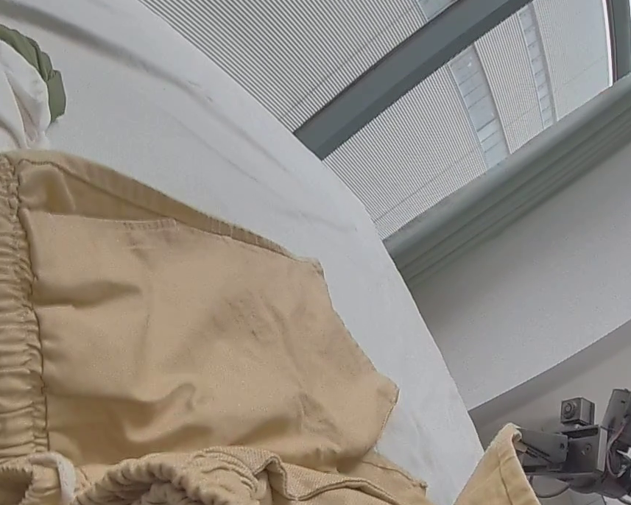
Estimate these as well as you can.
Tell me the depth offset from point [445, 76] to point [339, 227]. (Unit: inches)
about -20.6 inches
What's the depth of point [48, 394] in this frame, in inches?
about 4.6 inches
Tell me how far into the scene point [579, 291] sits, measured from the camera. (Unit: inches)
about 71.5 inches
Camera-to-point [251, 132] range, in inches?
about 30.4 inches
